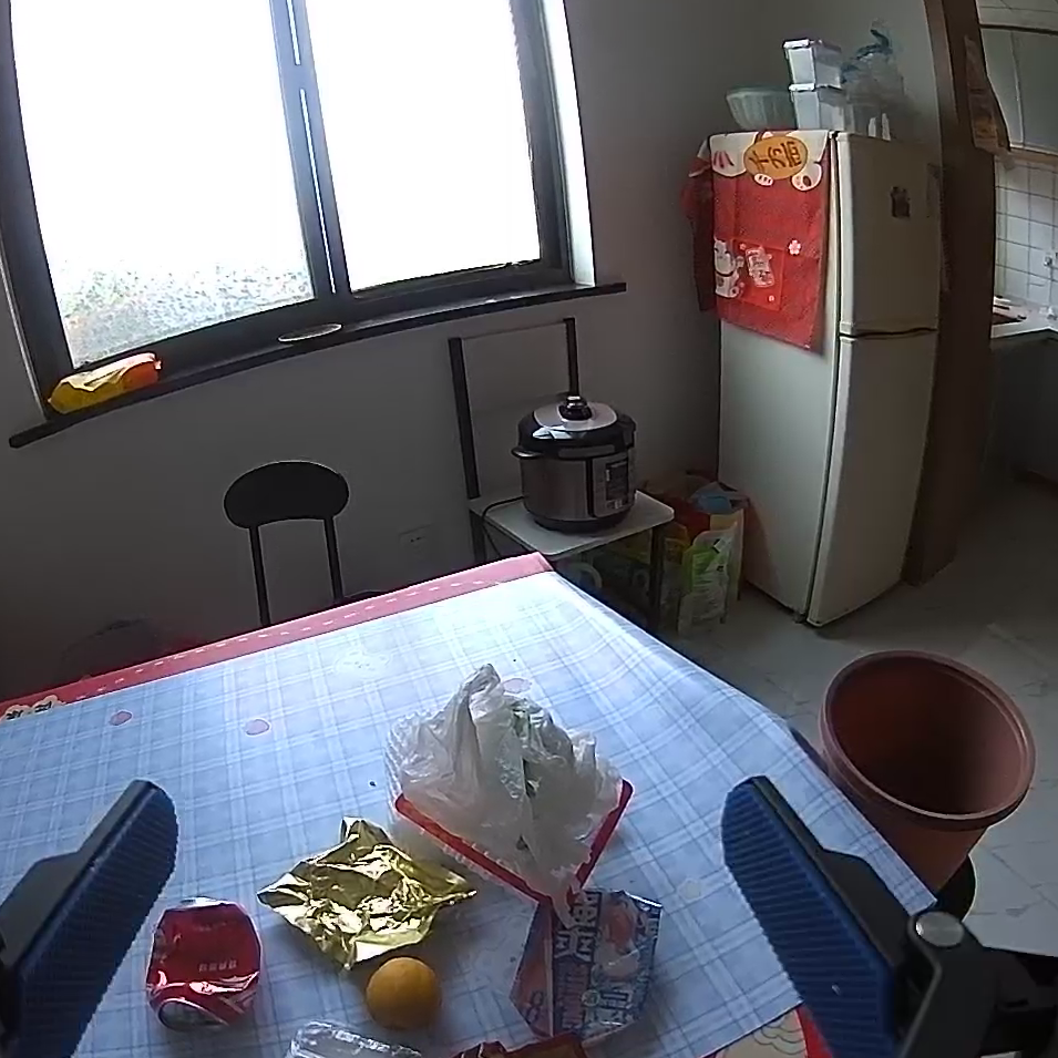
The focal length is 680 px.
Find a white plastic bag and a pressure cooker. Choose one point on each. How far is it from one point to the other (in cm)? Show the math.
White plastic bag: pixel (527, 790), depth ~ 42.1 cm
Pressure cooker: pixel (576, 450), depth ~ 142.6 cm
Offset across the image ~ 49.2 cm
Depth offset = 142.6 - 42.1 = 100.5 cm
Straight-line distance = sqrt(offset across the image**2 + depth offset**2) = sqrt(49.2**2 + 100.5**2) = 111.9 cm
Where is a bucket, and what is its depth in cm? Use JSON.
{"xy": [927, 746], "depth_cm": 67.2}
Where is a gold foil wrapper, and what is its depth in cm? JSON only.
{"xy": [361, 901], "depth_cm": 48.3}
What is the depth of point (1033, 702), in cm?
136.2
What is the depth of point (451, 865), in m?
0.49
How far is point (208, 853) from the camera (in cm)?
54.4
